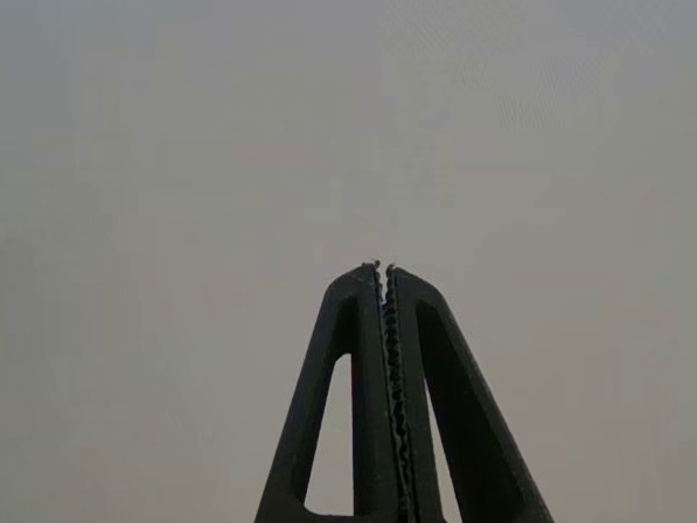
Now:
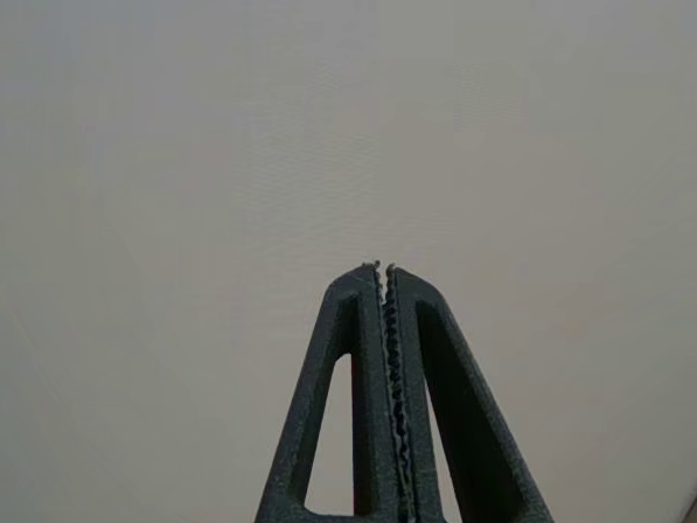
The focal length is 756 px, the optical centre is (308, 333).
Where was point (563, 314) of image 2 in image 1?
out of view
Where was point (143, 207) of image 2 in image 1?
[196, 432]
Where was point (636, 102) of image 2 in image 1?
out of view
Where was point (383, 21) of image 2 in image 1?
[528, 330]
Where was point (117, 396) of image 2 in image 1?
out of view
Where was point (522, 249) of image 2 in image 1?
out of view
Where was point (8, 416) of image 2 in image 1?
out of view
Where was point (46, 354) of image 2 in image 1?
out of view
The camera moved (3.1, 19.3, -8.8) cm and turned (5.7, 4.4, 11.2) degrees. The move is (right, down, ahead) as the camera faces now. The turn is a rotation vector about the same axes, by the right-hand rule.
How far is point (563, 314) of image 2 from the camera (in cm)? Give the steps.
Same point in image 1: out of view, so can't triangulate
Depth ~ 55.1 cm
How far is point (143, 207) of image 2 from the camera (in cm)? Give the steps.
Same point in image 1: (196, 432)
Lens distortion: small
Without the rotation = (196, 432) rotated by (-5.7, -4.4, -11.2) degrees = (163, 538)
Shift in y = 538 - 207 = 331 px
Pixels from centre = 538 - 333 = 205 px
Depth = (focal length * move down - pixels from centre * move ahead) / shift = (756 * 19.3 - 205 * (-8.8)) / 331 = (14590.8 - (-1804)) / 331 = 16394.8 / 331 = 49.5 cm
